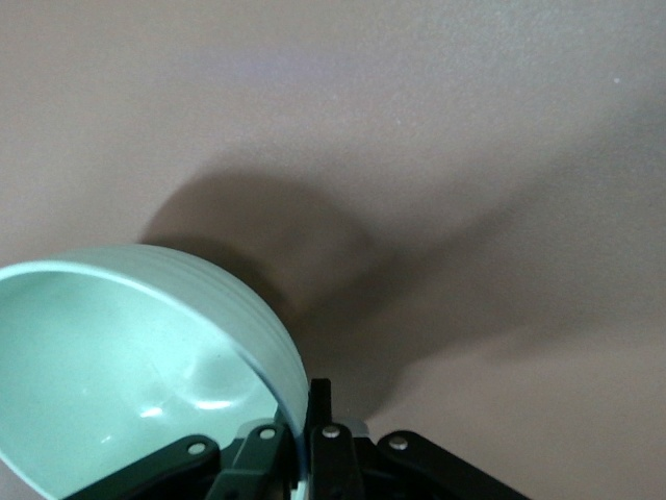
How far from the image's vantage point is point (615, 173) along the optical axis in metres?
0.13

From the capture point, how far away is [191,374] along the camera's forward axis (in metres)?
0.18

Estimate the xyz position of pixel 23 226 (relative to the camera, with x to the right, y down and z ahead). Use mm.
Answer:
(-154, -12, 196)

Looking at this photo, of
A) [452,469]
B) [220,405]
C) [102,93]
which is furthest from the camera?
[220,405]

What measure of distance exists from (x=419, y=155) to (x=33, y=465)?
0.18 metres

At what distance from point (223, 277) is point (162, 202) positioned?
0.06m

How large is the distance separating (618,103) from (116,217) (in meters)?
0.20

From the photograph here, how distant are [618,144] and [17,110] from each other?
0.768ft

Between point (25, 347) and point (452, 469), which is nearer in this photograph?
point (452, 469)

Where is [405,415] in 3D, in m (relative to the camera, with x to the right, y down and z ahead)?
(0.032, 0.074, 0.182)

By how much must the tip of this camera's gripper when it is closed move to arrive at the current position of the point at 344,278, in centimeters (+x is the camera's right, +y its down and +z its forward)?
(1.5, -4.9, 0.1)

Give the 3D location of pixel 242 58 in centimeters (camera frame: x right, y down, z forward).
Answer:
(-3.3, -6.9, 14.3)

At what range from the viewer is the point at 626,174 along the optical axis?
0.13 metres

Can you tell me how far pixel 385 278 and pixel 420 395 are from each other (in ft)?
0.19

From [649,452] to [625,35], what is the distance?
154mm

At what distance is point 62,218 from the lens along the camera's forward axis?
18.9cm

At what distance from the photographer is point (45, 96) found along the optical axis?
16.8 cm

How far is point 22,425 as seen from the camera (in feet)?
0.48

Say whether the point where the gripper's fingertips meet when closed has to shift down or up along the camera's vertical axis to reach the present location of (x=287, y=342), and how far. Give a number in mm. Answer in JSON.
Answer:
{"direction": "up", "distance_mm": 28}

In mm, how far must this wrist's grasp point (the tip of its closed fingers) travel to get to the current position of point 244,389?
36

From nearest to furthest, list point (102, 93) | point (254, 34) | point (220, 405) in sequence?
point (254, 34) < point (102, 93) < point (220, 405)

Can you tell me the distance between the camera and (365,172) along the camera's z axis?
0.15m

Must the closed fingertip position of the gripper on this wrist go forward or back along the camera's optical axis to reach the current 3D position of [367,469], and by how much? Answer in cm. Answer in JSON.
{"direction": "back", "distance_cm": 5.7}

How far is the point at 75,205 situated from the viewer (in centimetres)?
18.4

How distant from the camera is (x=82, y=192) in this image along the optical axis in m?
0.18

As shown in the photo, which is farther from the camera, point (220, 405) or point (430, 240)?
point (220, 405)
